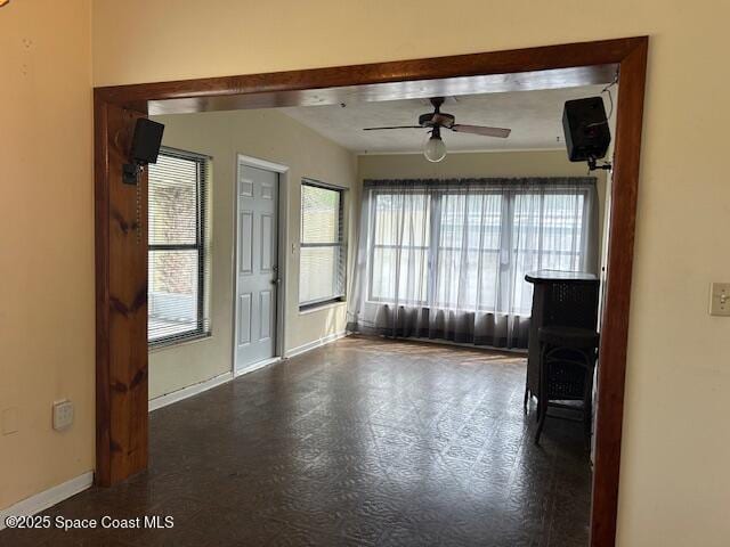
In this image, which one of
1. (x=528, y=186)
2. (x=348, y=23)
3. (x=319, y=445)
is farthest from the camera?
(x=528, y=186)

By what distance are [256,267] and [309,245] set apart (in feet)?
3.86

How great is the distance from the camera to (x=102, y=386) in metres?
2.74

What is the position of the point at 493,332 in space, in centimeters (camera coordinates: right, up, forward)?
(162, -74, 658)

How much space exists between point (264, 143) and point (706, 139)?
4088 mm

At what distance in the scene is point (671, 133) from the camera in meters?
1.77

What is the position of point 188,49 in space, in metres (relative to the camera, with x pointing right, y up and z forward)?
(-0.82, 1.05, 2.43)

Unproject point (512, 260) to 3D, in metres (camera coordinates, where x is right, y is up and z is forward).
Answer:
(1.82, 0.16, 6.42)

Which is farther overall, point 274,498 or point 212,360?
point 212,360

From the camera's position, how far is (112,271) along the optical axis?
2674 mm

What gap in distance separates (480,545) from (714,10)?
2.28 metres

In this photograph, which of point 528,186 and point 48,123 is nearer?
point 48,123

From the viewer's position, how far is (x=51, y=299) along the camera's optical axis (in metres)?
2.50

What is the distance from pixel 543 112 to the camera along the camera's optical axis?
4793 mm

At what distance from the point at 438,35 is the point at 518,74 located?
0.35 metres

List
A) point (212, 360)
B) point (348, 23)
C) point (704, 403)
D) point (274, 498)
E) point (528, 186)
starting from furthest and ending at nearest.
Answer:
point (528, 186) → point (212, 360) → point (274, 498) → point (348, 23) → point (704, 403)

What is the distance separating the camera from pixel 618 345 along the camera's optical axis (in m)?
1.84

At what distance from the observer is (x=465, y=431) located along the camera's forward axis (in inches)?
148

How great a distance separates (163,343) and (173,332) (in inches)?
7.2

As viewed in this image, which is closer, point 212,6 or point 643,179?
point 643,179

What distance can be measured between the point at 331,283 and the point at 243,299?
82.7 inches

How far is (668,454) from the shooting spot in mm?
1823

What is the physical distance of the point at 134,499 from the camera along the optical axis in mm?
2658
